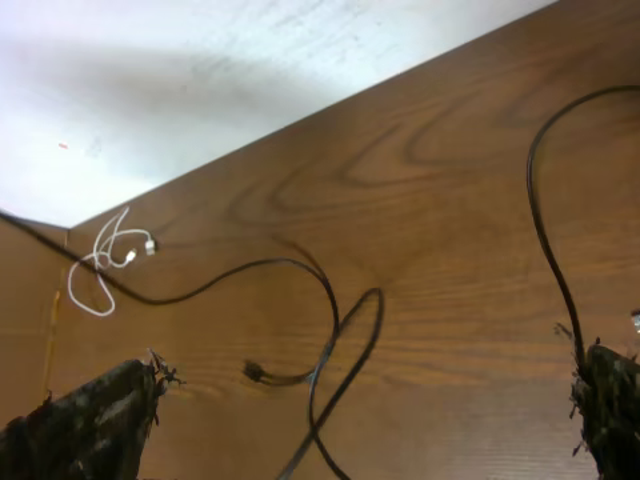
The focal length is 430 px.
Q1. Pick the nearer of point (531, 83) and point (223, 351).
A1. point (531, 83)

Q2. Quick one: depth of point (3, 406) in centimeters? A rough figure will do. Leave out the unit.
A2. 83

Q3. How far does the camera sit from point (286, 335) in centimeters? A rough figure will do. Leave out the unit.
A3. 53

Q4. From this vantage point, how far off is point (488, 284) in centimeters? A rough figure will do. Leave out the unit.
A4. 39

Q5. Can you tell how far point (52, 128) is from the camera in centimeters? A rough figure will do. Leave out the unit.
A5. 61

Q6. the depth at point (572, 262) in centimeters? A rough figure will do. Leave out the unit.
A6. 35

